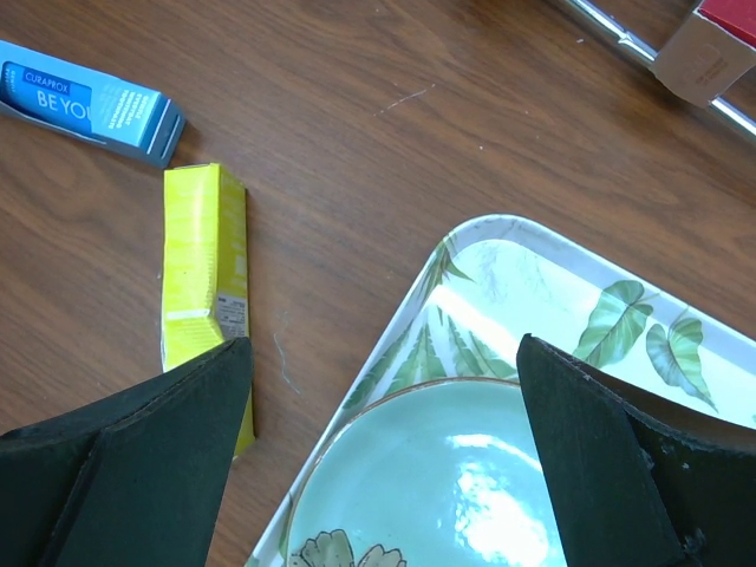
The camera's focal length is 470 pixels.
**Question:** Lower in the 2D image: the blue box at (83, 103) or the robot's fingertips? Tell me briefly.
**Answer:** In the 2D image, the robot's fingertips appear lower than the blue box at (83, 103).

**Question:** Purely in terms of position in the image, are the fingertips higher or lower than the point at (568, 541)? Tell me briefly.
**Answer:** The fingertips are higher in the image.

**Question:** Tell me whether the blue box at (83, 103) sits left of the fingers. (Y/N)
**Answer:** Y

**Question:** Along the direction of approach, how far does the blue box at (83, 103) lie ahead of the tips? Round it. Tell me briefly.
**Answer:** The axial distance from the jaws to the blue box at (83, 103) is 18 centimeters.

